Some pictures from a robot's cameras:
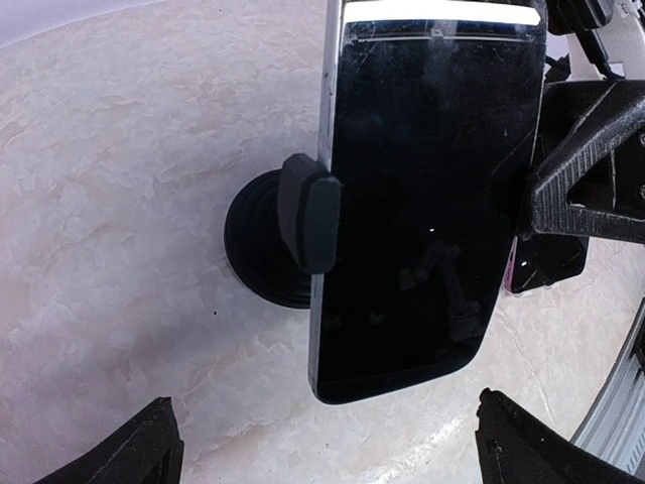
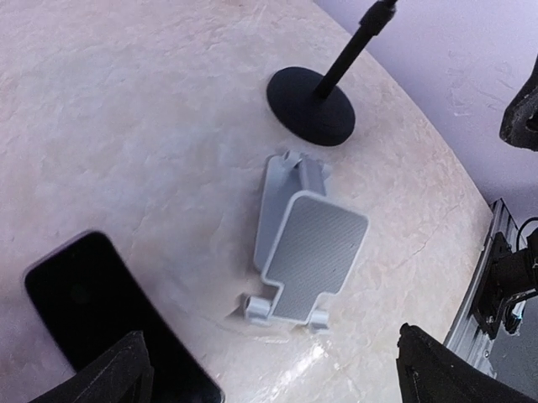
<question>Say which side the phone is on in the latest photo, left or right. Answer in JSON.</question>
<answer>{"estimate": "left"}</answer>
